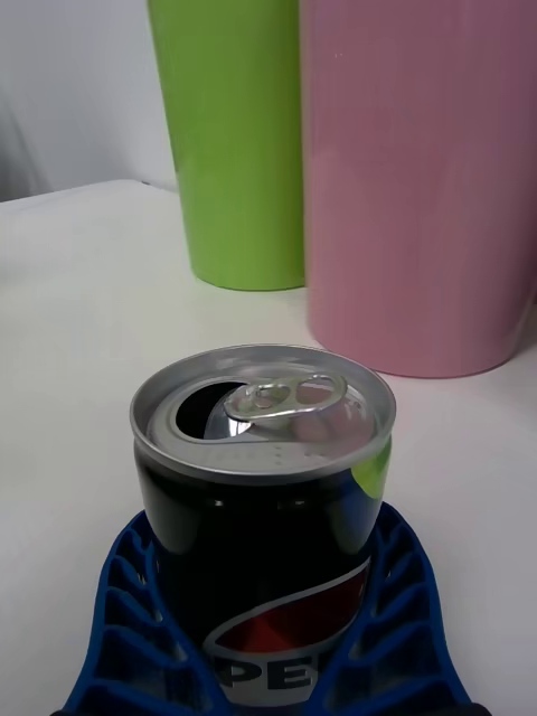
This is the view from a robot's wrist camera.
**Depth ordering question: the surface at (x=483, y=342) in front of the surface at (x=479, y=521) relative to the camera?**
Nope.

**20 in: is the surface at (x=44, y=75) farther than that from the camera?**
Yep.

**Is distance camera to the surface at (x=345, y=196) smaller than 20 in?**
Yep.

